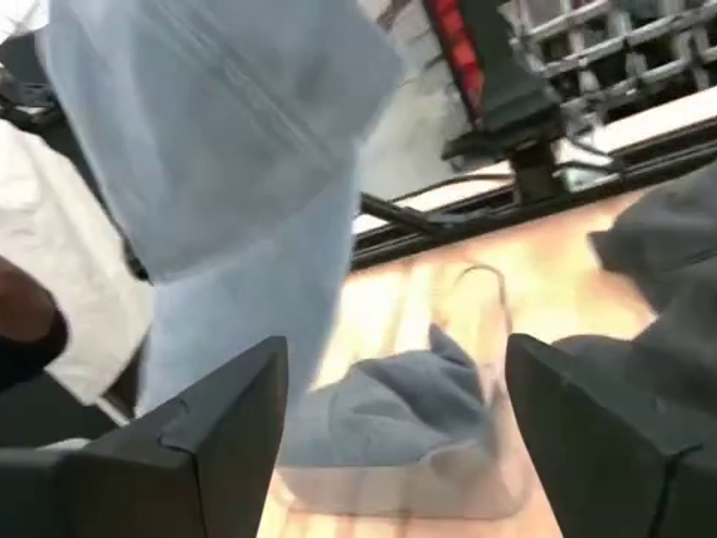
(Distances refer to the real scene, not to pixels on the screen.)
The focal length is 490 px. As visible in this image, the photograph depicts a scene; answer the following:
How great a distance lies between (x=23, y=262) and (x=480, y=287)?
2.175 m

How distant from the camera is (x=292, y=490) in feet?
1.407

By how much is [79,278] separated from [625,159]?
7.727ft

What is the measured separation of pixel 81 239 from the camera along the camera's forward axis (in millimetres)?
2316

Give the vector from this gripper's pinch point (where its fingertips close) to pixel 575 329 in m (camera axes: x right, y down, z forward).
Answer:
(0.189, 0.036, 0.329)

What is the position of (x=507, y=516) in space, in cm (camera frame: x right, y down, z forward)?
(10.4, 17.3, 33.5)

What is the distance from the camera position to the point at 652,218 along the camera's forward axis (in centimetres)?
41.8

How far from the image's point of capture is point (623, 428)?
66 mm

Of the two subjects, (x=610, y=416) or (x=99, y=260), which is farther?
(x=99, y=260)

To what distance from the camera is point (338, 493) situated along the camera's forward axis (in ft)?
1.298

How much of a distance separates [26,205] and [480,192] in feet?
7.259

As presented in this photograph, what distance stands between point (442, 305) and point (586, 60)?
6.041 feet

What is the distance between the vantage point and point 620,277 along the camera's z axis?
1.505 feet

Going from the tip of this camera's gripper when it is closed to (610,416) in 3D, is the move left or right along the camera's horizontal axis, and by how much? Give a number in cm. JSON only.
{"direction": "right", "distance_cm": 2.8}

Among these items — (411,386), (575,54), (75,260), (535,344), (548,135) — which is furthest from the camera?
(75,260)

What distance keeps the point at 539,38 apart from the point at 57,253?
90.90 inches

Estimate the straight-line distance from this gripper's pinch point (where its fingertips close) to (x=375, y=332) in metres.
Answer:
0.472

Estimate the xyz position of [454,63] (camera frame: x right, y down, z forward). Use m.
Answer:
(0.502, -1.073, 2.522)

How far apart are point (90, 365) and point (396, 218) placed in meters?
2.062

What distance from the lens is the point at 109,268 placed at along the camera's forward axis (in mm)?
2420

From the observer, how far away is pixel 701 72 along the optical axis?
1.892 m

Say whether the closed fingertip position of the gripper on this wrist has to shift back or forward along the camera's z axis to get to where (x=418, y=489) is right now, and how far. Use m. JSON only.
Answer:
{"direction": "forward", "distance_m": 0.255}

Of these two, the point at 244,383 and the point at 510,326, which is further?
the point at 510,326

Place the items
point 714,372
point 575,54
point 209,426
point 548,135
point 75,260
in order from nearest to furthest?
point 209,426
point 714,372
point 548,135
point 575,54
point 75,260

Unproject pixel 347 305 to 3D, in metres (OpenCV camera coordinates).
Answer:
(-0.016, 0.050, 0.656)

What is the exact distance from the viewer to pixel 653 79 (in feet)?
6.361

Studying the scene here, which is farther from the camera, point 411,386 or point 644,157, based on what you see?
point 644,157
